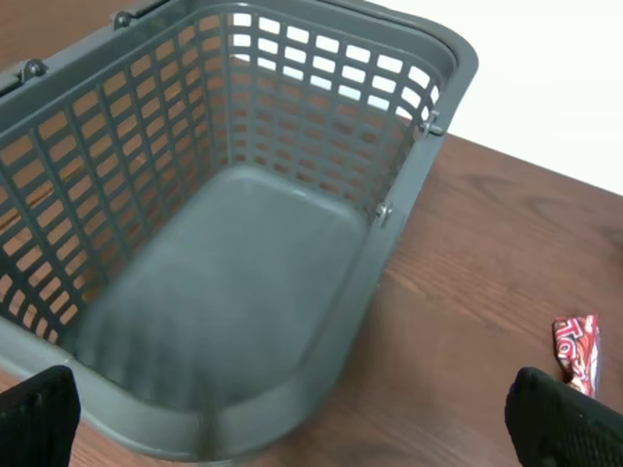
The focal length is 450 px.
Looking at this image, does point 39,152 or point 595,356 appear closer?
point 39,152

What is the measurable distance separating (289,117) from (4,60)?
331mm

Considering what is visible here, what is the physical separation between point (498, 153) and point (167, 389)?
625 mm

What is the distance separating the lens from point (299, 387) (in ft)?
0.632

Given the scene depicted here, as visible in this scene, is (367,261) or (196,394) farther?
(196,394)

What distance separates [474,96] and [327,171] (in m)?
0.303

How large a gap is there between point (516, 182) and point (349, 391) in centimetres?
44.2

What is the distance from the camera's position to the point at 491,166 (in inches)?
29.04

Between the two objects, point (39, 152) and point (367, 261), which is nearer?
point (367, 261)

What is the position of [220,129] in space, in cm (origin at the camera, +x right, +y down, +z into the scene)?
(-12.0, -13.6, 59.0)

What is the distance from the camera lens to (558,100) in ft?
2.219

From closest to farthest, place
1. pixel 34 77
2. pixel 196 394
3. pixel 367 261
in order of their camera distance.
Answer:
1. pixel 367 261
2. pixel 34 77
3. pixel 196 394

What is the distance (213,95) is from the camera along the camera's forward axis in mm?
548

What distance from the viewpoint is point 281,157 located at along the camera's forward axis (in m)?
0.614

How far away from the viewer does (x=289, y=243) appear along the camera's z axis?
1.868 feet

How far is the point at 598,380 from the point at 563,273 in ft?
0.479

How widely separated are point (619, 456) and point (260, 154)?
0.587m

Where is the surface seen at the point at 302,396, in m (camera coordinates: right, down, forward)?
(-0.004, 0.069, 0.190)

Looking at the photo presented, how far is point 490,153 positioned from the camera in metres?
0.759

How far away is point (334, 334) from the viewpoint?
0.213 m

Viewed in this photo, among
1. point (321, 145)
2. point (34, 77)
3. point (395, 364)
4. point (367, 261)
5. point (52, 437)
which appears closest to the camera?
point (52, 437)

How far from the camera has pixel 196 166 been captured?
1.902 feet

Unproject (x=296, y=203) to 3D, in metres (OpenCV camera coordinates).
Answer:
(-0.020, -0.041, 0.614)
